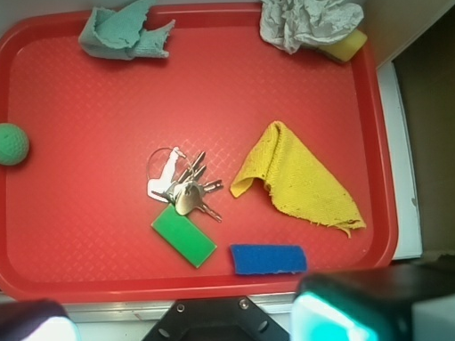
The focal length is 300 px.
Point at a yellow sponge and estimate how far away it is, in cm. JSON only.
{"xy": [345, 45], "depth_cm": 29.2}
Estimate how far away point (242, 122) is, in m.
0.31
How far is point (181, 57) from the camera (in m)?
0.31
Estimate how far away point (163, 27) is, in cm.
30.1
